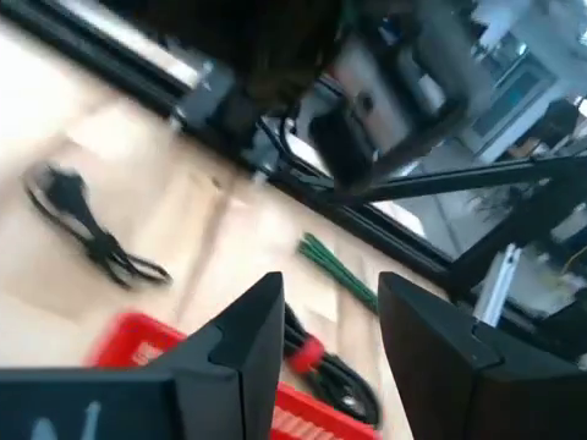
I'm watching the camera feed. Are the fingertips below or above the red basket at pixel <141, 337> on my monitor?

above

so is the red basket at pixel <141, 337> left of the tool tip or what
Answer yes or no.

yes

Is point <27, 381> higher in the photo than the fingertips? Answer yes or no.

no

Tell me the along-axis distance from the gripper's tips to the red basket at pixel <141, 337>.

5.5 centimeters

